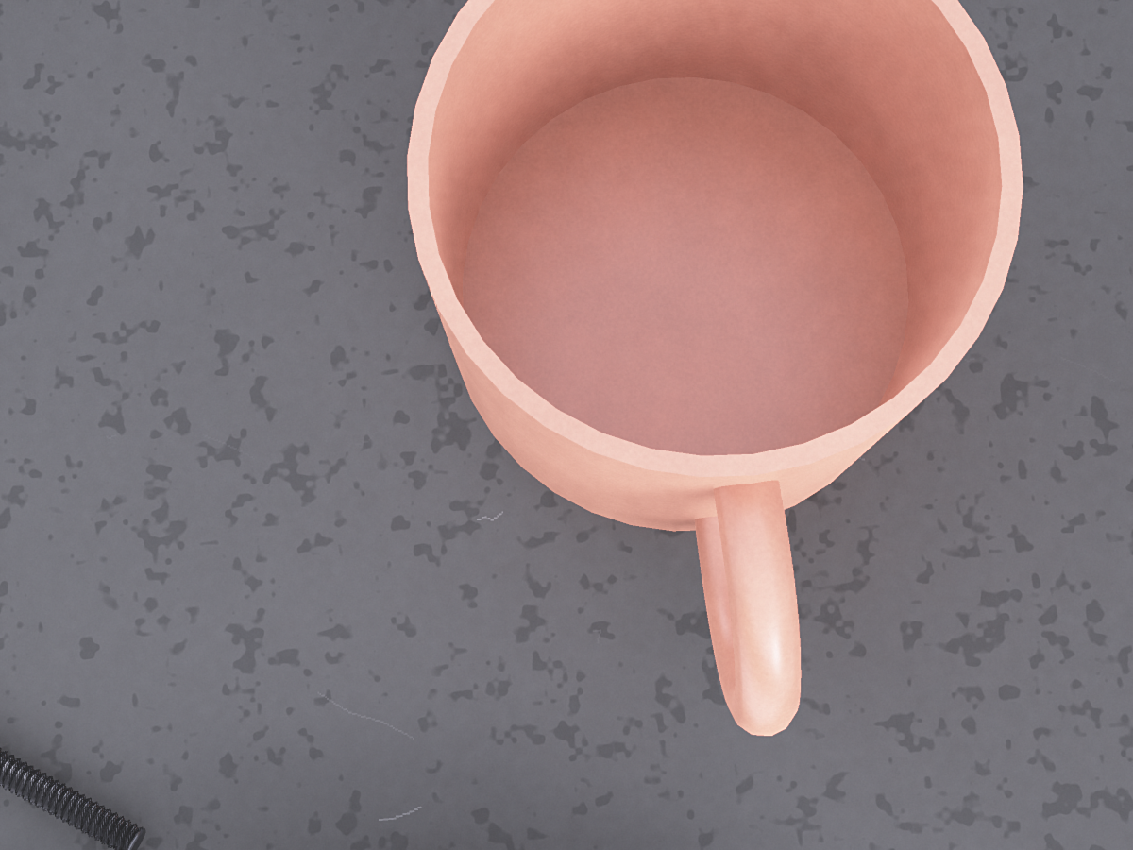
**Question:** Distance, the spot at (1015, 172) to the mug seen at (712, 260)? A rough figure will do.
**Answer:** 8 centimeters

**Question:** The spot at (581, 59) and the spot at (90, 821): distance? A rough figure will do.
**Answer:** 16 centimeters

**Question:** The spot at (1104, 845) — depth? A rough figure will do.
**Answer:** 31 centimeters

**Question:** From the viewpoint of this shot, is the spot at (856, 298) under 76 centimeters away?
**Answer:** yes

